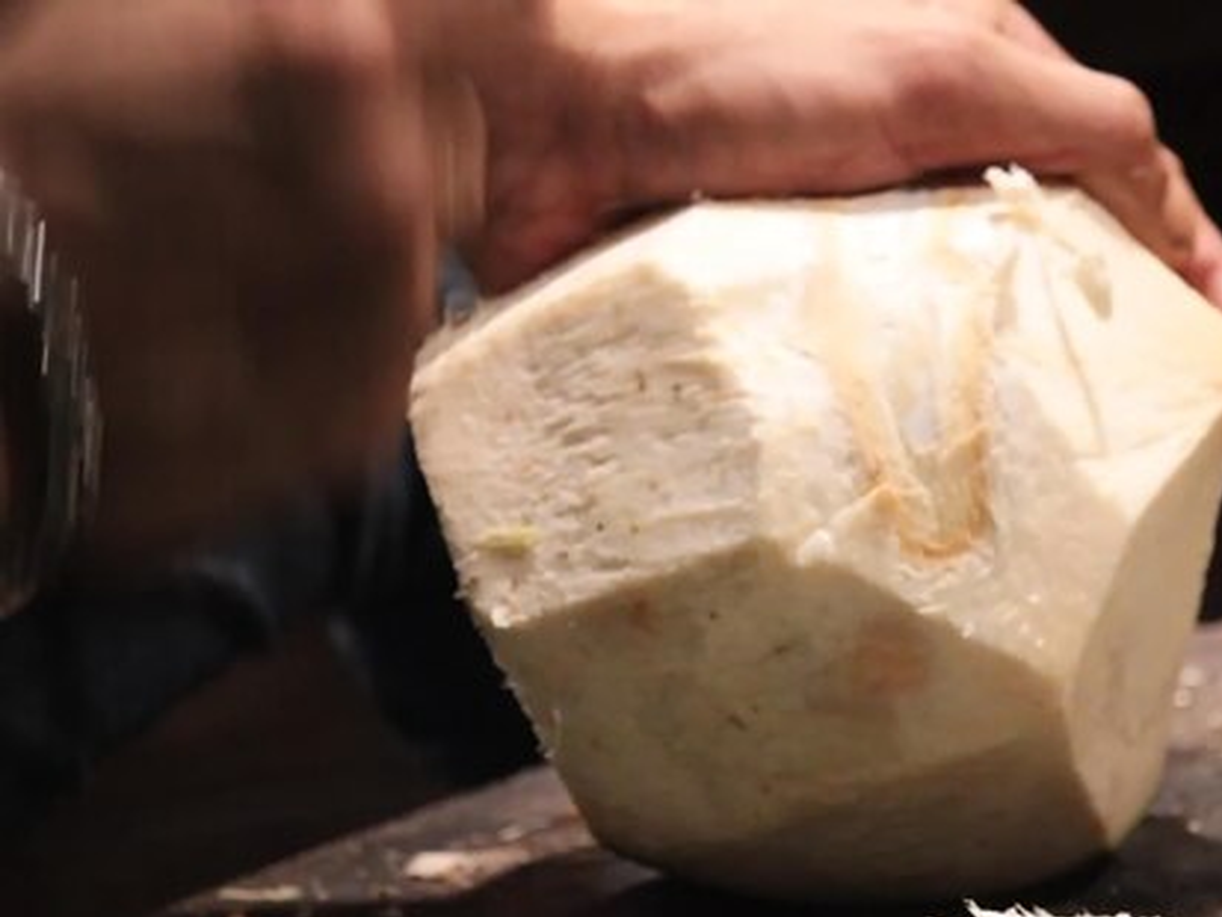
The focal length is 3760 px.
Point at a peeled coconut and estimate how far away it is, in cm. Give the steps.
Location: (844, 528)
Edges: (454, 545), (1211, 516)
Size in the image = √((1211 − 454)² + (545 − 516)²) = 758 px
True size ≈ 13.7 cm
Depth = focal length × true size / size in the image = 3760 × 13.7 / 758 = 68.0 cm
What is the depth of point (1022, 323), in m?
0.689
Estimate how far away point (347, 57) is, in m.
0.488
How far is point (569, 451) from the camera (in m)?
0.680
